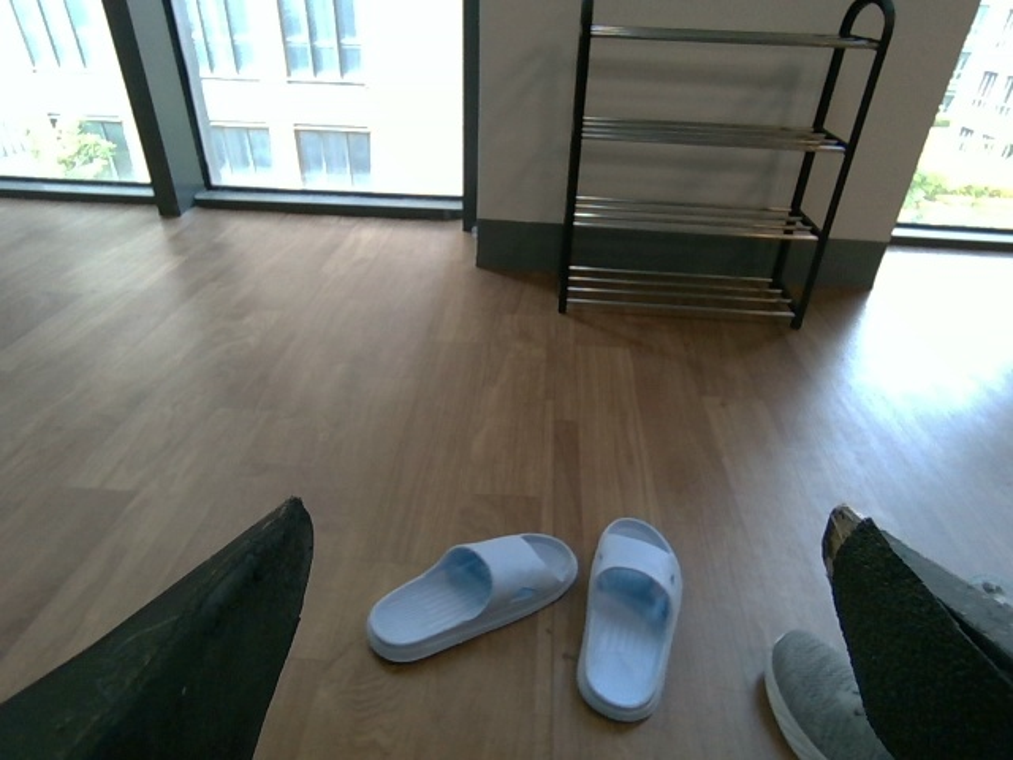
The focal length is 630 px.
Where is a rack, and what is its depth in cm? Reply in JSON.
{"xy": [754, 293], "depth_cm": 140.4}
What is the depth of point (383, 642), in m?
0.633
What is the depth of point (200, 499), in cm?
80.4
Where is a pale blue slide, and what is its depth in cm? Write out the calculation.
Position in the image: (635, 594)
Edges: (588, 614), (674, 626)
Size in the image = sqrt((674 - 588)^2 + (626 - 614)^2) = 87 px
True size ≈ 8.8 cm
Distance from the camera = focal length * true size / size in the image = 630 * 8.8 / 87 = 63.7 cm
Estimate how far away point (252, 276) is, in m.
1.467
